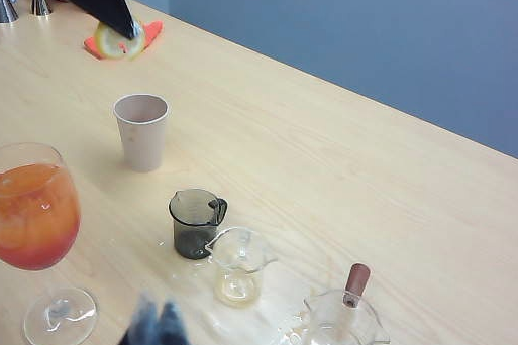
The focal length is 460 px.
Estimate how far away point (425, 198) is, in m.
0.630
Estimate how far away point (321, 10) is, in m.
1.792
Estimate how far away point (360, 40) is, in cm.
174.2
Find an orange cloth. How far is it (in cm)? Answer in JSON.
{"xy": [152, 28], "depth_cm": 102.8}
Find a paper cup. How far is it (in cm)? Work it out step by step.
Location: (141, 113)
Edges: (141, 94), (141, 170)
Span in the image = 170 - 94 = 76 px
Real span: about 10.9 cm
Distance = focal length * real span / span in the image = 460 * 10.9 / 76 = 66.0 cm
